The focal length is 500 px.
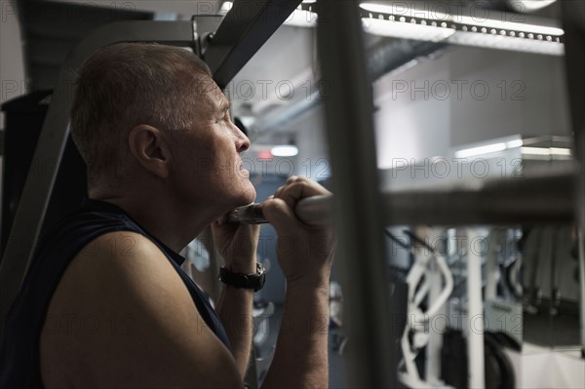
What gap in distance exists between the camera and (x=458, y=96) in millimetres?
6676

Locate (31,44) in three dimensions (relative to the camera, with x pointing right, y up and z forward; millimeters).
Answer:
(-1948, 1122, 3746)

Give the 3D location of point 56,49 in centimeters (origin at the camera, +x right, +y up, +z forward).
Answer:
(-186, 115, 396)

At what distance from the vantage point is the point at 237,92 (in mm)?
2615

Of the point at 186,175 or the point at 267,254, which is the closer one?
the point at 186,175

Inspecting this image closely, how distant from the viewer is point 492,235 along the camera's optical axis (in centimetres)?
382

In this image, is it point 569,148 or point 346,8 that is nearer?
point 569,148

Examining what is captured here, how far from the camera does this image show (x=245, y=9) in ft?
3.06

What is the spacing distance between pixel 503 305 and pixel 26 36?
4128mm

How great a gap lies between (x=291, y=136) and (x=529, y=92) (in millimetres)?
4625

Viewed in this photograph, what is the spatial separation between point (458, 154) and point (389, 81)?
152 cm

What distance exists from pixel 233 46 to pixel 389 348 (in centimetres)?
83

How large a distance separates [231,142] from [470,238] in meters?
3.85

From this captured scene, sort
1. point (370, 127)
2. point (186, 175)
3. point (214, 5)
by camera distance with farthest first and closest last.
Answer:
point (214, 5) → point (186, 175) → point (370, 127)

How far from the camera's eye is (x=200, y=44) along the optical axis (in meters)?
1.29

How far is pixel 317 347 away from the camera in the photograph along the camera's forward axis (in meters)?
0.76

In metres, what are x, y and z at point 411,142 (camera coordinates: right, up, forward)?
(1.69, 0.73, 7.10)

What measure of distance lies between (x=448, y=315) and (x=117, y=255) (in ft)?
13.9

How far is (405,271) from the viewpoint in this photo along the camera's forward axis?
4.23 m

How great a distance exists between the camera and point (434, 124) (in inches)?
267

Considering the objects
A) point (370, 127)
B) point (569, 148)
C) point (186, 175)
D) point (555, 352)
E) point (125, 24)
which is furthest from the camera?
point (555, 352)

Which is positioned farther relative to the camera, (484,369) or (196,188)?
(484,369)

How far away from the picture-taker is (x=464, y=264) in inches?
199
